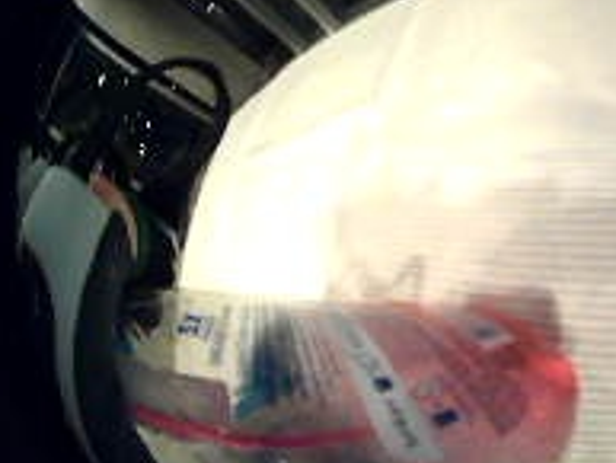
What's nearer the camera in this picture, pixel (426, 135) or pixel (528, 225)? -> Pixel (528, 225).
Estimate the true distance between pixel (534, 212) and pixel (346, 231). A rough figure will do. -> About 15 cm.
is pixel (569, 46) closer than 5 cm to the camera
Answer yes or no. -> No.
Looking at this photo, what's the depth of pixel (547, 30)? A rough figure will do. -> About 8 cm.
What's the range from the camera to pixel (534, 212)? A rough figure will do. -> About 9 cm.
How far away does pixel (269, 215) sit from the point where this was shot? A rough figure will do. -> About 33 cm.
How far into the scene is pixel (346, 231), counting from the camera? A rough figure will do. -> About 22 cm.
